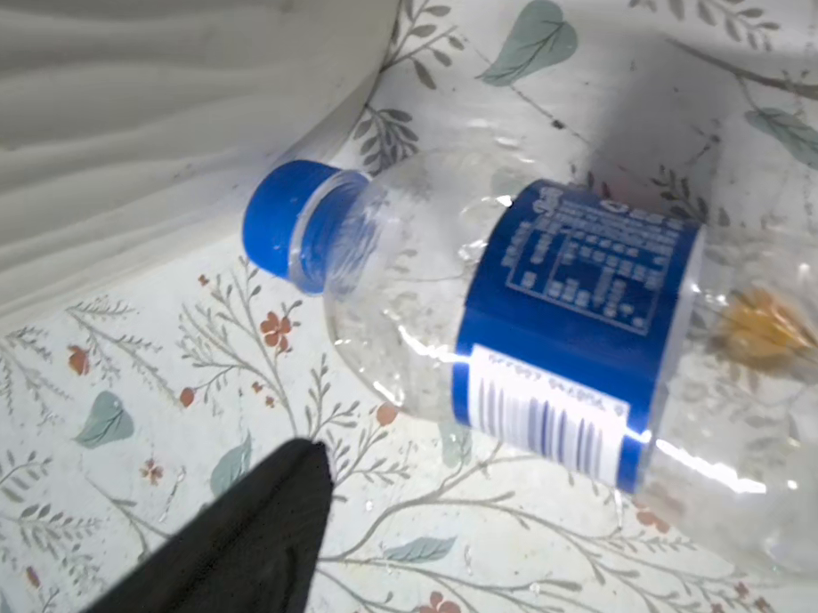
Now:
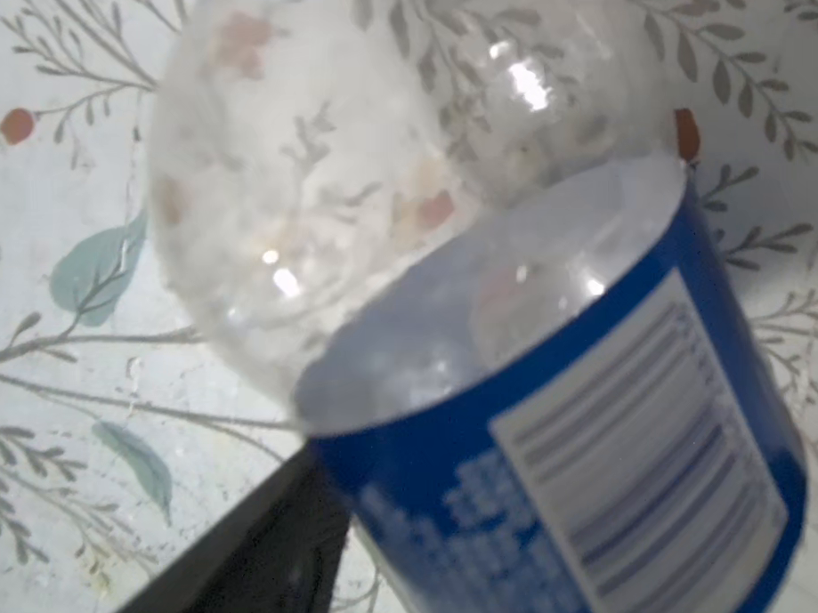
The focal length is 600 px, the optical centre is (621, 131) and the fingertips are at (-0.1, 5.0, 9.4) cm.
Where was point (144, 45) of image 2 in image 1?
[238, 344]
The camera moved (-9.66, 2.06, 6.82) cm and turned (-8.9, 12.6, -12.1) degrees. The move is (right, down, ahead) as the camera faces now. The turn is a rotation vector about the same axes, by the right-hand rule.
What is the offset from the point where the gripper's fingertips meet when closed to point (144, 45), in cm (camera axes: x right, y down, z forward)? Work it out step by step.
Match in image 1: (238, 344)
Lens distortion: small
Corrected for the turn = (238, 344) rotated by (8.9, -12.6, 12.1) degrees = (3, 163)
Parallax in x = 3 - 144 = -141 px
Pixels from centre = 3 - 621 = -618 px
Depth = (focal length * move right - pixels from centre * move ahead) / parallax = (600 * (-9.66) - (-618) * 6.82) / (-141) = (-5796 - (-4214.76)) / (-141) = -1581.24 / (-141) = 11.2 cm
Right of the camera = (x - centre x) * depth / focal length = (144 - 621) * 11.2 / 600 = -8.9 cm
Down from the camera = (y - centre y) * depth / focal length = (45 - 131) * 11.2 / 600 = -1.6 cm
Offset = (right, down, depth) - fingertips = (-8.9, -1.6, 11.2) - (-0.1, 5.0, 9.4) = (-8.8, -6.6, 1.8) cm
Between the fingers? no
